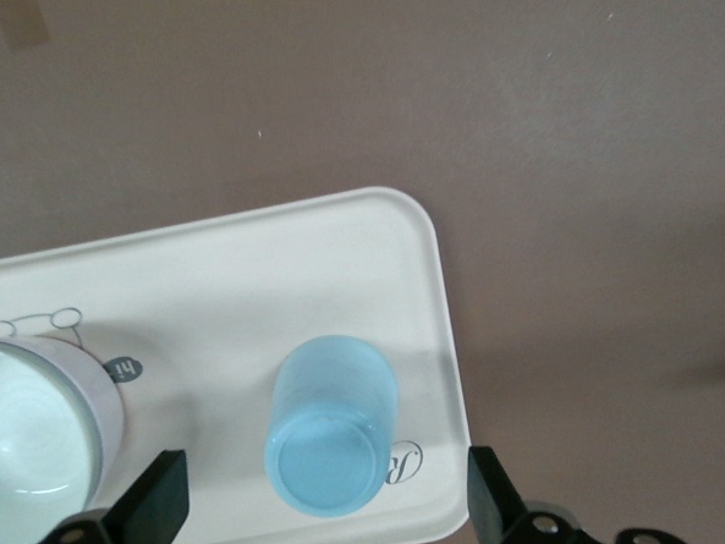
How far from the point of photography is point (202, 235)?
27.7 centimetres

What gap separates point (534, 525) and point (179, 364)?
0.771ft

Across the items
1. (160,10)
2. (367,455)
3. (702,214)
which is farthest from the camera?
(702,214)

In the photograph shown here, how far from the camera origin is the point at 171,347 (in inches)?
11.18

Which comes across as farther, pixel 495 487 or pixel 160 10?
pixel 160 10

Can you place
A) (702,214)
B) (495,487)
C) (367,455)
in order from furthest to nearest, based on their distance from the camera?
(702,214) → (367,455) → (495,487)

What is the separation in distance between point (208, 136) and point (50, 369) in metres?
0.149

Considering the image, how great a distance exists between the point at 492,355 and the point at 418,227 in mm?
91

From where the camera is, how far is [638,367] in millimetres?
295

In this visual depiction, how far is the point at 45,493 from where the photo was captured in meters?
0.273

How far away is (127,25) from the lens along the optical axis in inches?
10.42

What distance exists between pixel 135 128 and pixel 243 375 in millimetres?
158

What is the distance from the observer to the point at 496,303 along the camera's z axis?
11.34 inches

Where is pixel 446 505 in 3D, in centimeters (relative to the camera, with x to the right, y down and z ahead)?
(5.4, 14.9, 30.0)

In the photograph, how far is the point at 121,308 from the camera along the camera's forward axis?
0.281 metres

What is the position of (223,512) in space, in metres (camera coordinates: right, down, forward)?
(-0.089, 0.153, 0.297)

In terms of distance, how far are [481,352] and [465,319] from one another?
2.3 cm

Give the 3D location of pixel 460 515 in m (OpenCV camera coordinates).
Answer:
(0.062, 0.154, 0.297)

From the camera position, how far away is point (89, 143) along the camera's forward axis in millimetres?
271

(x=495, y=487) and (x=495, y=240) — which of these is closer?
(x=495, y=487)

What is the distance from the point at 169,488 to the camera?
136 mm

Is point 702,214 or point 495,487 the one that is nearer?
point 495,487

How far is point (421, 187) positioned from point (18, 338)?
0.245 m
